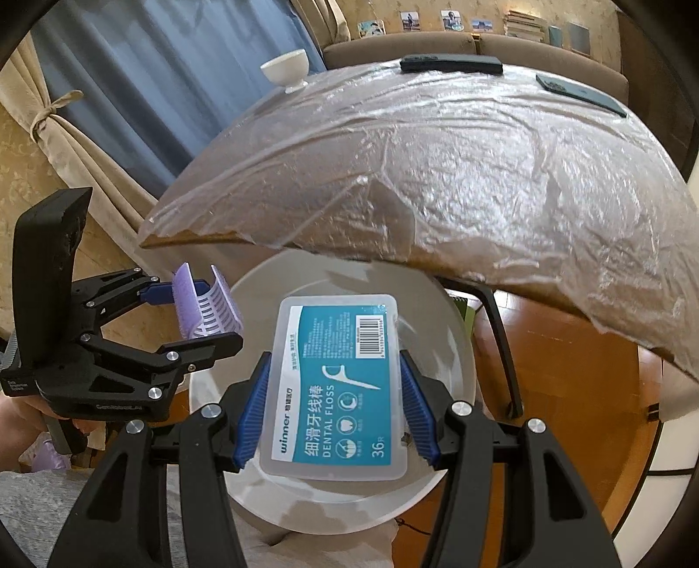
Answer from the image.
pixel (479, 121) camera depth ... 18.3 centimetres
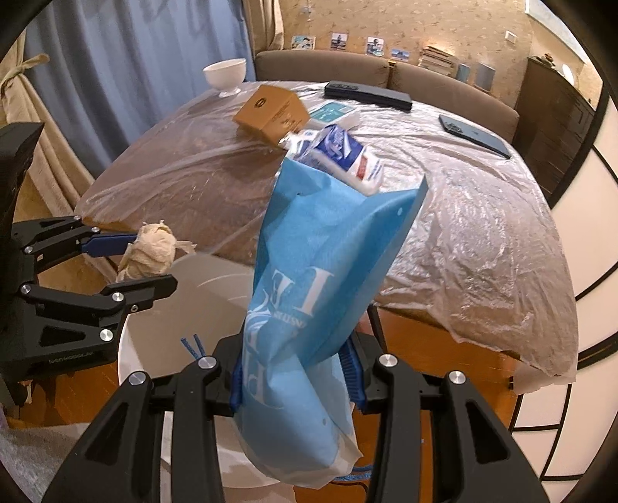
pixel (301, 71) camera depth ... 127.4 centimetres
